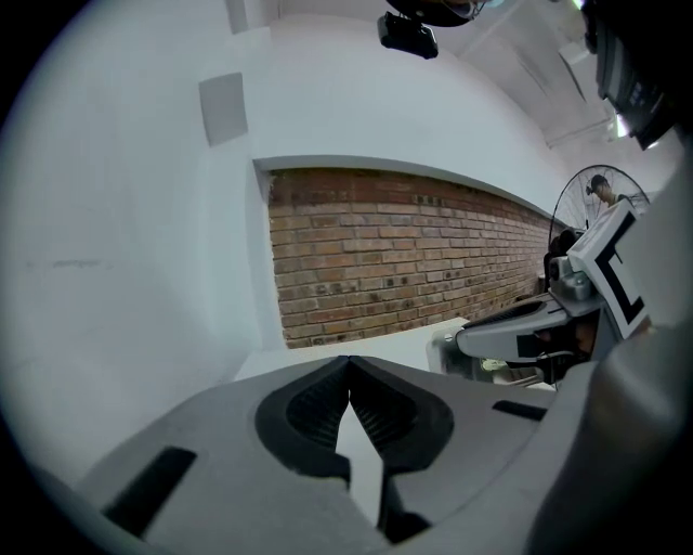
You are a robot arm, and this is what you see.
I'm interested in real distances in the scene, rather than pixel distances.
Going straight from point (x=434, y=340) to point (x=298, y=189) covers seventy-three centimetres.
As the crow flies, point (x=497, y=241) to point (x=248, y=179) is one hundred fifty-one centimetres.
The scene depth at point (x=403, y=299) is seventy-nine centimetres.
